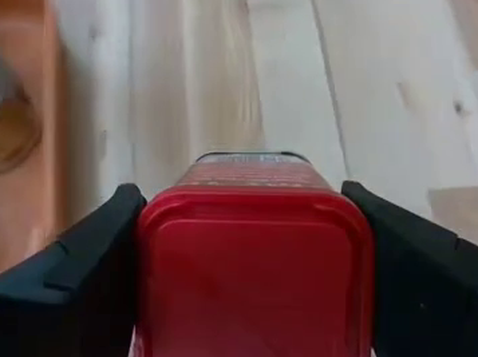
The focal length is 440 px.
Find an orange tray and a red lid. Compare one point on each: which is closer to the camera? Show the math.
Orange tray: at (6, 206), depth ≈ 23.5 cm
Red lid: at (256, 276), depth ≈ 7.8 cm
Compare the depths: 7.8 < 23.5
Closer: red lid
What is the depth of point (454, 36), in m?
0.287
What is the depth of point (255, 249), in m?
0.077
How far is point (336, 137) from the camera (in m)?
0.258
